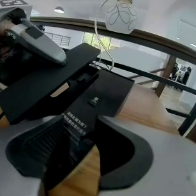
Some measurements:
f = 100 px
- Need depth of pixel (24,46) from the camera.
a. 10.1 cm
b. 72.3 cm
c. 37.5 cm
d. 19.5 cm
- a
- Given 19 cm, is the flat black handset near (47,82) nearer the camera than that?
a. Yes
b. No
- a
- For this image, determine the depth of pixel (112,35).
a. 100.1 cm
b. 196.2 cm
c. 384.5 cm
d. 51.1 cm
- d
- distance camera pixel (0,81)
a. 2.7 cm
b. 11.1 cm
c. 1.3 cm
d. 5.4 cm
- b
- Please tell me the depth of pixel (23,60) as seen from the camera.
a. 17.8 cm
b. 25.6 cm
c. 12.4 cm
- c
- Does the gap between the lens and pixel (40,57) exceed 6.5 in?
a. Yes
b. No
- b
